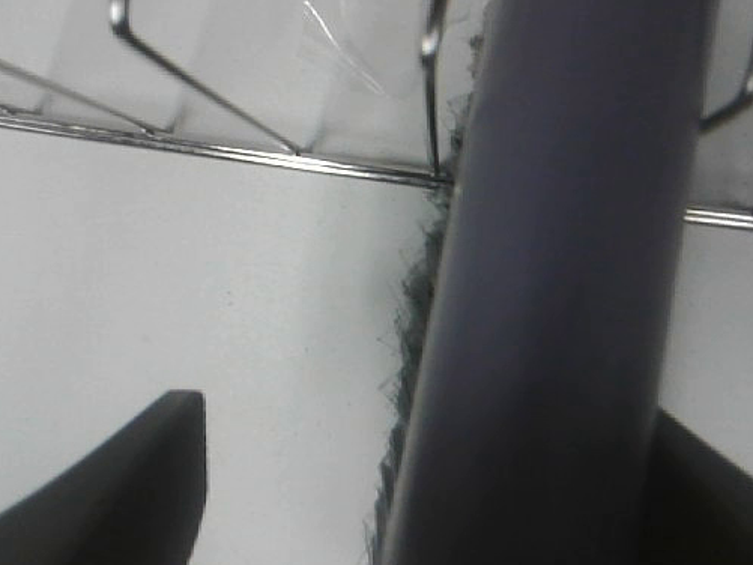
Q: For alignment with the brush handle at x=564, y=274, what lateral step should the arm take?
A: right 2.1 cm
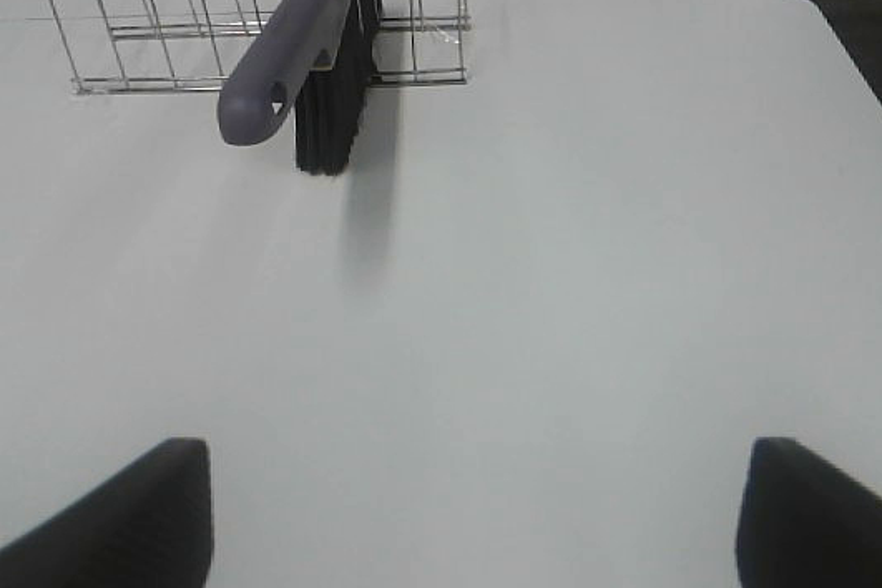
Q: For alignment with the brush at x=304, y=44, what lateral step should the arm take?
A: left 8.6 cm
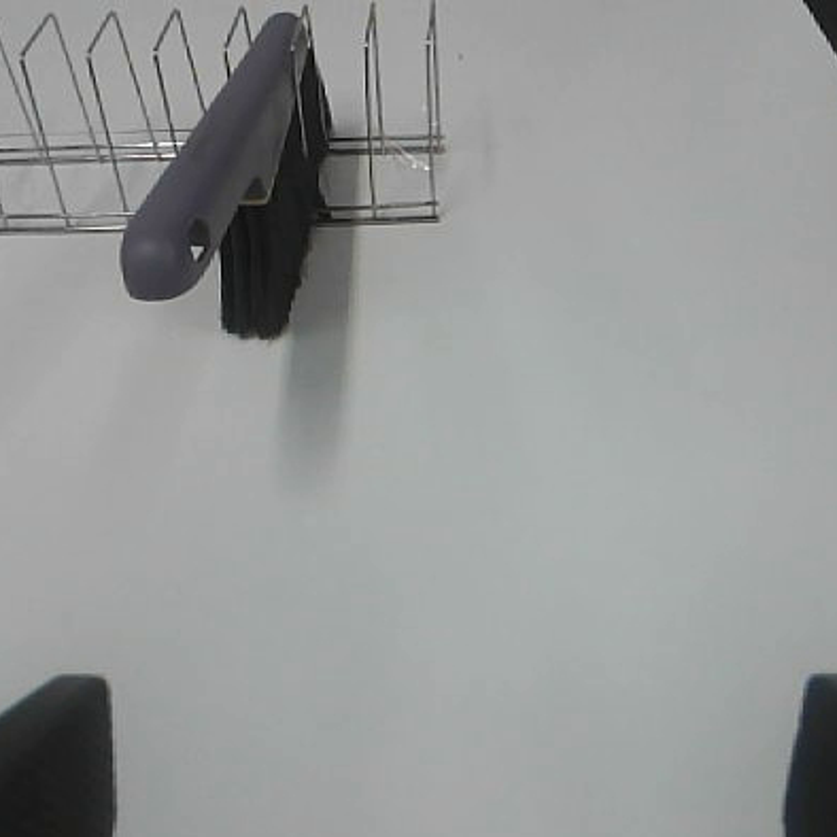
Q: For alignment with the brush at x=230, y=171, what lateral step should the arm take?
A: left 8.6 cm
